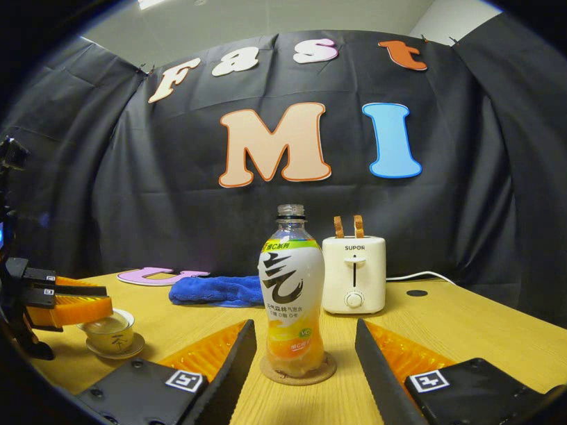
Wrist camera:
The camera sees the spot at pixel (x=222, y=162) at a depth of 76 cm.
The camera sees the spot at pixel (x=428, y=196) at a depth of 61 cm.
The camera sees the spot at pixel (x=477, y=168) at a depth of 56 cm.
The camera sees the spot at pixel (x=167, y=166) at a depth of 79 cm.
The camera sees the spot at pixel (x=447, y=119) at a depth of 59 cm.
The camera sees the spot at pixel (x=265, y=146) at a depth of 73 cm.
